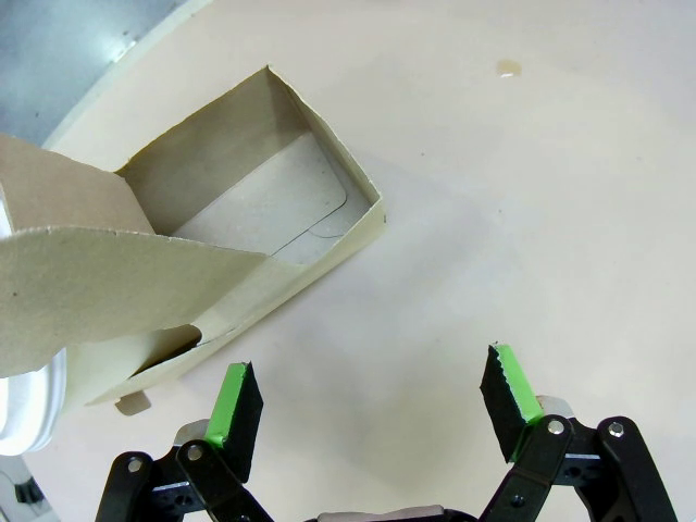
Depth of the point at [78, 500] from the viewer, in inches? Roughly 10.6 in from the viewpoint.
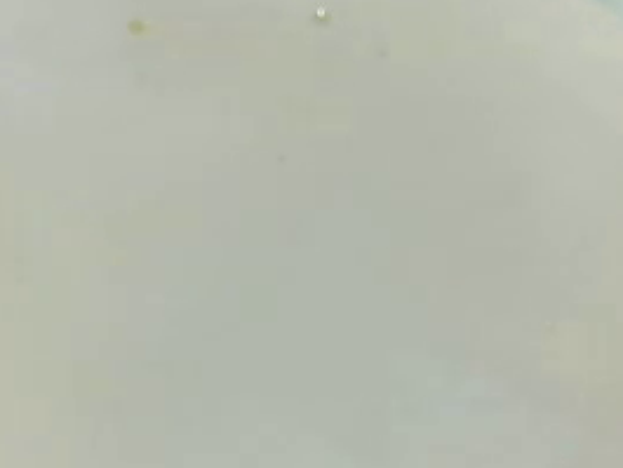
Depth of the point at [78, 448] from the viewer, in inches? Roughly 14.2 in from the viewpoint.
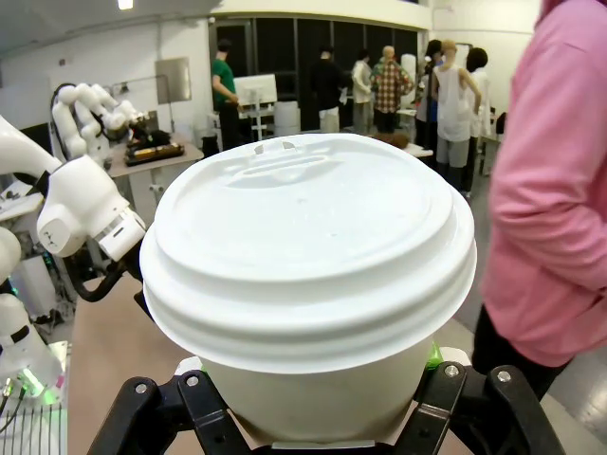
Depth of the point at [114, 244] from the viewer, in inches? Roughly 18.0 in from the viewpoint.
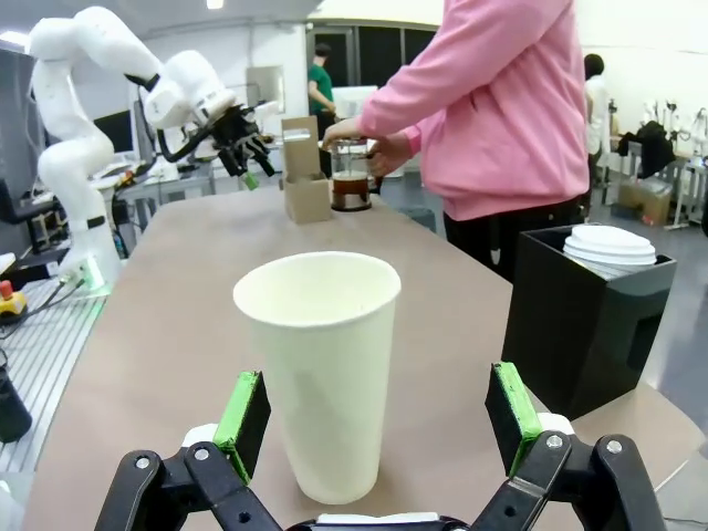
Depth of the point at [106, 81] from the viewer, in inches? Roughly 197.7 in from the viewpoint.
